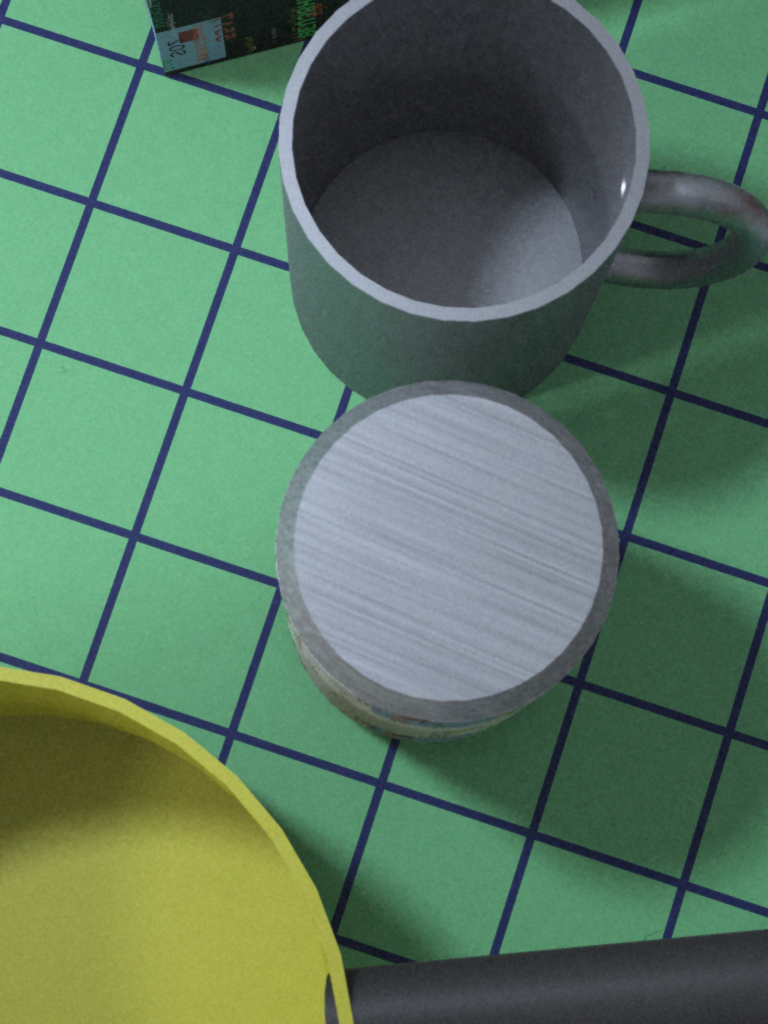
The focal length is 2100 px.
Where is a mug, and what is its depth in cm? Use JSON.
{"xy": [476, 191], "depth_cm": 57.0}
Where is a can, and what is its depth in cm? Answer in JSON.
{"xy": [444, 558], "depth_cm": 44.7}
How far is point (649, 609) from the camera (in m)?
0.557
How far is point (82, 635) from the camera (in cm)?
55.3
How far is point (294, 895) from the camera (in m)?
0.540
